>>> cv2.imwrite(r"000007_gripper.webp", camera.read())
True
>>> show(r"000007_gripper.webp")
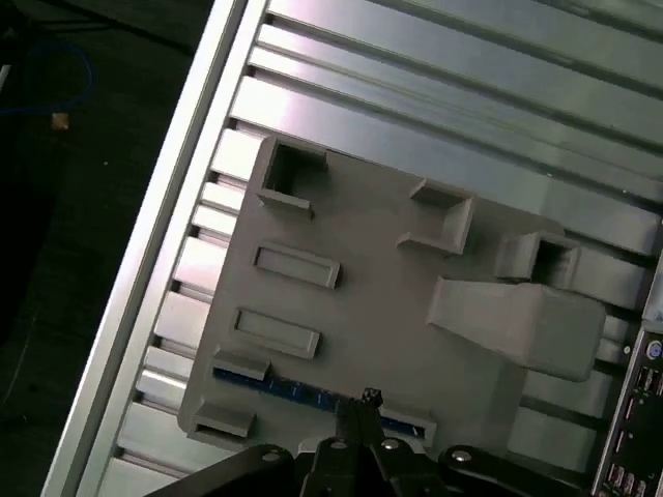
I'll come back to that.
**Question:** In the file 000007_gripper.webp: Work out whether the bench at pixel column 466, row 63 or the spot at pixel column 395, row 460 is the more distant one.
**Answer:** the bench at pixel column 466, row 63

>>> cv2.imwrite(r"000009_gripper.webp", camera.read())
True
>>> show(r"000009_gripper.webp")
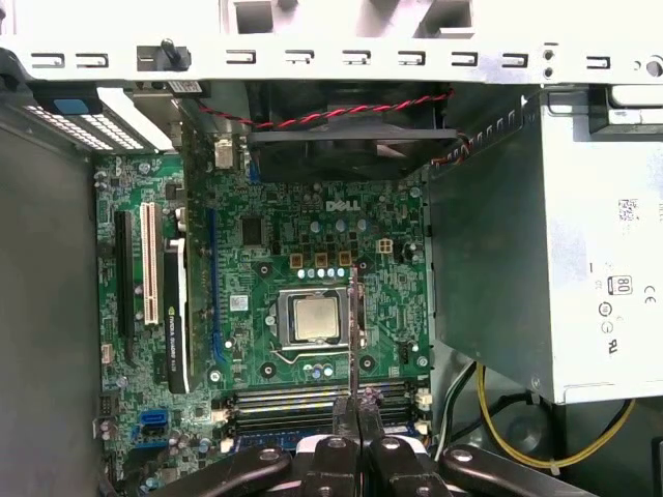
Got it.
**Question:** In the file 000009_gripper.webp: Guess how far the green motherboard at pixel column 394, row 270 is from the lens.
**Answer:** 319 millimetres

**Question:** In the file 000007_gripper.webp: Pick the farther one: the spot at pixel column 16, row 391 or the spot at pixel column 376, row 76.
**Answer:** the spot at pixel column 16, row 391

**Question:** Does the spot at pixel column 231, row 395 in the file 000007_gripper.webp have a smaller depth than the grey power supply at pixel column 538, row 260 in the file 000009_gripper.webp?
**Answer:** no

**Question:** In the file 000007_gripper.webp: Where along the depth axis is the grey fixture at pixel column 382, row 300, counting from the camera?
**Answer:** 272 millimetres

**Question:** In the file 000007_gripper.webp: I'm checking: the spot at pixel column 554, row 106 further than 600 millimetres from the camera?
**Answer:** no

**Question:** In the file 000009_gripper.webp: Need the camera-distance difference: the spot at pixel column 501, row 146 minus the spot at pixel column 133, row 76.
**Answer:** 67 millimetres

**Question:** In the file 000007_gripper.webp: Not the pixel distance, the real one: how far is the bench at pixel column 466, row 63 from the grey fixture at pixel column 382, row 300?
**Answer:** 176 millimetres

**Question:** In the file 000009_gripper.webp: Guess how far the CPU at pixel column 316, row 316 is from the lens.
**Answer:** 307 millimetres

